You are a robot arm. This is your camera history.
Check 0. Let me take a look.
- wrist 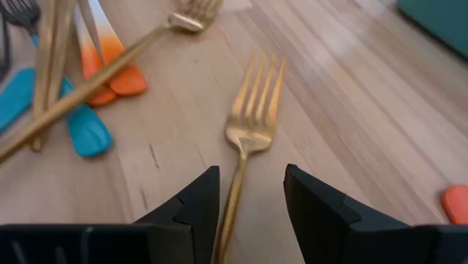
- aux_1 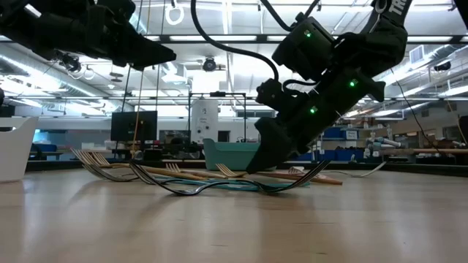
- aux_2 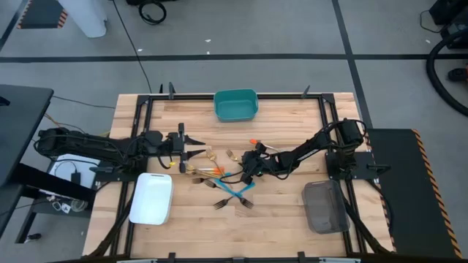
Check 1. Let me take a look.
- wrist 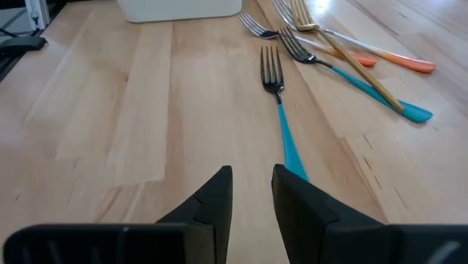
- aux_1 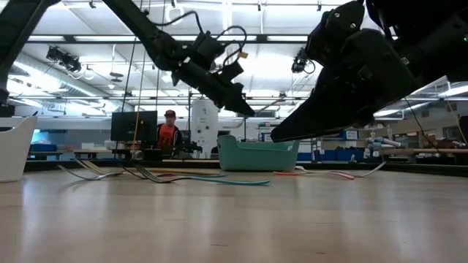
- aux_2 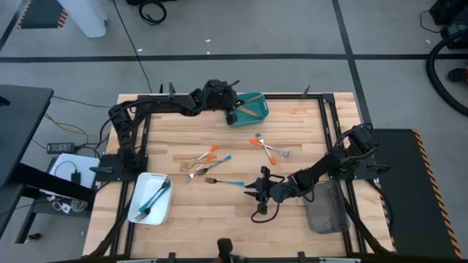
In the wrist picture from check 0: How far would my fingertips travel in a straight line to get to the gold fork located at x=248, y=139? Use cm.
2.7
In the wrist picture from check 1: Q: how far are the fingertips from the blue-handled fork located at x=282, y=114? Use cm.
11.2
